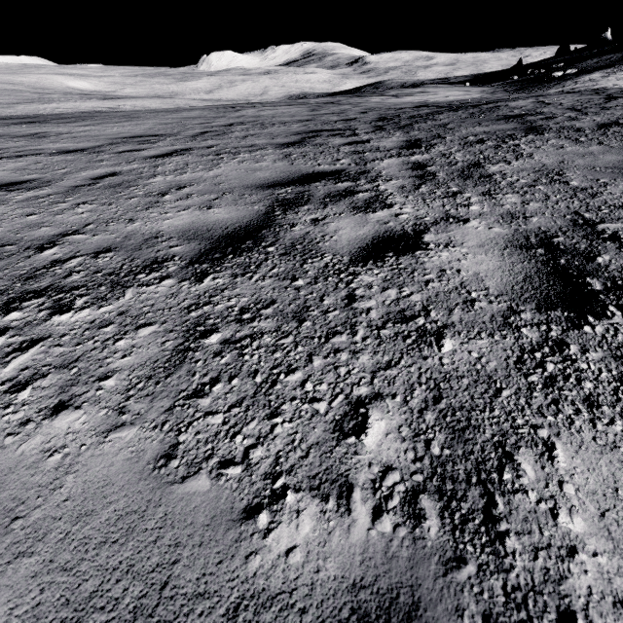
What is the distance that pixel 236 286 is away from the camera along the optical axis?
1.87 meters

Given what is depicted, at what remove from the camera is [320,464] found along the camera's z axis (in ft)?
3.29

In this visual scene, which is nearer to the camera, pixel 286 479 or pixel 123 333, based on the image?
pixel 286 479

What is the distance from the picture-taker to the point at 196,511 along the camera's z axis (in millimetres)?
910

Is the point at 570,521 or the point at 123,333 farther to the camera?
the point at 123,333

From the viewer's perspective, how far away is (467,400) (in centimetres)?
117

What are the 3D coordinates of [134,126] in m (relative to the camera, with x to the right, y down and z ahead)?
(-4.95, -5.20, 8.73)

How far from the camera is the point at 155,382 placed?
1.30 meters

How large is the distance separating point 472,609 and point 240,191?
3523 millimetres

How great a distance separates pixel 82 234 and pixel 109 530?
2527 millimetres

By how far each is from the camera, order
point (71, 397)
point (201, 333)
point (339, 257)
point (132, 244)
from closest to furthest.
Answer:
point (71, 397), point (201, 333), point (339, 257), point (132, 244)

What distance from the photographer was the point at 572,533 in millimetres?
833

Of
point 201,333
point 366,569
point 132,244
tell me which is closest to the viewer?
point 366,569

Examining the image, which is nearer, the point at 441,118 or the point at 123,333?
the point at 123,333

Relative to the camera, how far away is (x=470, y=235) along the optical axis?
2303 millimetres

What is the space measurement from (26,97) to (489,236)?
289 ft

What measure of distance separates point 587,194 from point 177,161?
511 cm

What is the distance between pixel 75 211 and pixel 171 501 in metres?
3.26

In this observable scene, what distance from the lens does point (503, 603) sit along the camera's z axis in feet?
2.40

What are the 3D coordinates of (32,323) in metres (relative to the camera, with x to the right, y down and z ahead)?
(-1.48, 0.06, 1.66)

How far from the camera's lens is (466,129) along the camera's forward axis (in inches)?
228

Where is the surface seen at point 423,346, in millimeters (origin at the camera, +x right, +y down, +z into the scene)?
(509, 157, 1411)

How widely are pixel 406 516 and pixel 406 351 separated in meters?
0.66
